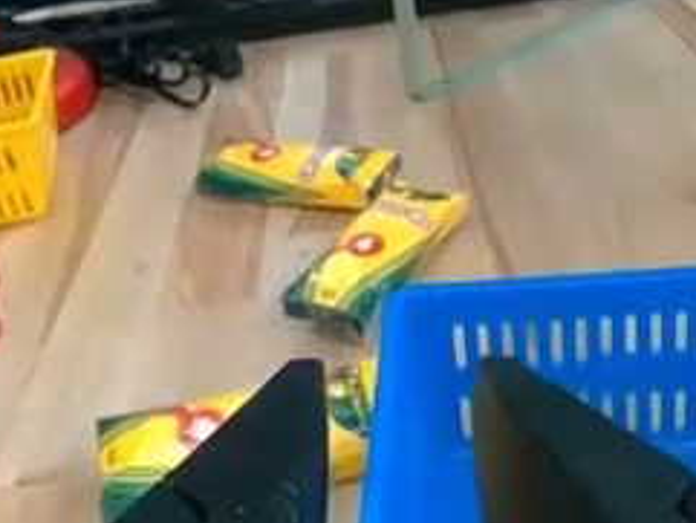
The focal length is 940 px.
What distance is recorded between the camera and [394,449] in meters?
0.236

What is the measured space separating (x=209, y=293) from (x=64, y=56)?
272 mm

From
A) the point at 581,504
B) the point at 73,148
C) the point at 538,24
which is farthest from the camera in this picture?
the point at 538,24

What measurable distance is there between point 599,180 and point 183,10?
0.355m

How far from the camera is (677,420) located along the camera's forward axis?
281 millimetres

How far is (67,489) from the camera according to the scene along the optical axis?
1.028 feet

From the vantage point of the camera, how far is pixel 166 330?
381 mm

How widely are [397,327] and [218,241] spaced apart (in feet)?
0.612

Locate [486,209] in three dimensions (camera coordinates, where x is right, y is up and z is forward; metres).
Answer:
(0.062, 0.024, 0.425)

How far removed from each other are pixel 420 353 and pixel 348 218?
16.4 cm

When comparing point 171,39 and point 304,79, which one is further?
point 171,39

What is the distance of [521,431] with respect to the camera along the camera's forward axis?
0.088 m

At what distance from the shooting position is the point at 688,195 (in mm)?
410

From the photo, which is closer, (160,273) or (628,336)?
(628,336)

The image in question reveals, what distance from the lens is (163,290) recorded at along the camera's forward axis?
40.9 centimetres

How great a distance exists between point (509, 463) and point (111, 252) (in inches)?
14.73

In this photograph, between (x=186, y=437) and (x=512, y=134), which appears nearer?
(x=186, y=437)

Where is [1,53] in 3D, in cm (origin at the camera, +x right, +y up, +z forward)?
(-22.5, 13.5, 60.0)

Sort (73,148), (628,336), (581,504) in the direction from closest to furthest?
1. (581,504)
2. (628,336)
3. (73,148)

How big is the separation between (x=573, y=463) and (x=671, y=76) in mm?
482

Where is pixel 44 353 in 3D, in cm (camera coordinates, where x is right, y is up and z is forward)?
(-12.3, -3.7, 37.9)

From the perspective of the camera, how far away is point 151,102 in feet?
1.962

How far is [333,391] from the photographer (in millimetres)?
303
